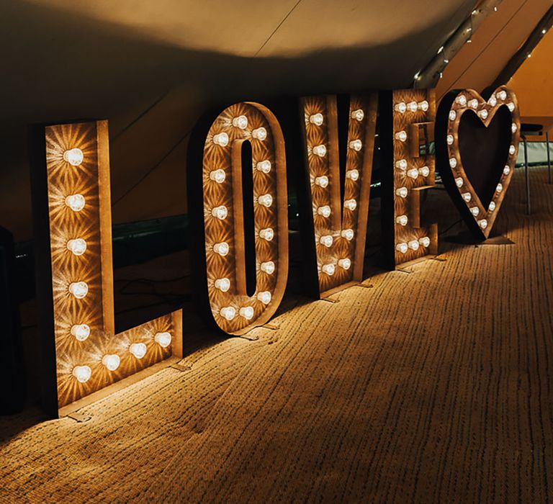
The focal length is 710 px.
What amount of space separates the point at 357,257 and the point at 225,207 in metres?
0.69

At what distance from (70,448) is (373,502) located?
0.64 m

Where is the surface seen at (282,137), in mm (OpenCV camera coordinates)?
(19, -360, 2225)

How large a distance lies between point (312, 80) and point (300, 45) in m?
0.35

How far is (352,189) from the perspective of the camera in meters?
2.55

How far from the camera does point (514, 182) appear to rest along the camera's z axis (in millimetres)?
4527

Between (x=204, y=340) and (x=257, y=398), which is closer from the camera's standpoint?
(x=257, y=398)

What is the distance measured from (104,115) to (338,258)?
100 cm

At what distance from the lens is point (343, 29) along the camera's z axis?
2.41 meters

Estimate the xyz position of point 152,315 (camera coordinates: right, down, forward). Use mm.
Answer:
(-410, 208, 2344)

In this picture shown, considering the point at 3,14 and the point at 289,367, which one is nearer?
the point at 3,14

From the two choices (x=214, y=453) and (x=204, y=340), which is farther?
(x=204, y=340)

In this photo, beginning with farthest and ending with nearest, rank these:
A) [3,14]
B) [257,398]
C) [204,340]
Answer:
[204,340] → [257,398] → [3,14]

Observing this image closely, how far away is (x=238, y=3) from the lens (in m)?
1.83

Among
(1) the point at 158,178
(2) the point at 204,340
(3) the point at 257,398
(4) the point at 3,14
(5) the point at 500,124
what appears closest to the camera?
(4) the point at 3,14

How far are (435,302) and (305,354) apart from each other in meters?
0.62

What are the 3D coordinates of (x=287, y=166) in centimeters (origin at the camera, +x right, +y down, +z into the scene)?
(5, -39, 324)

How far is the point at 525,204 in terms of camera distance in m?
3.91

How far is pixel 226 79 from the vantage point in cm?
216

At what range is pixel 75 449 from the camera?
1.49m

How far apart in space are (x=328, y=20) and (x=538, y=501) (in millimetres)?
1581

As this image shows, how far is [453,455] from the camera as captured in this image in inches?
56.6

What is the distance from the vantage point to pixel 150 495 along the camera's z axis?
1316mm
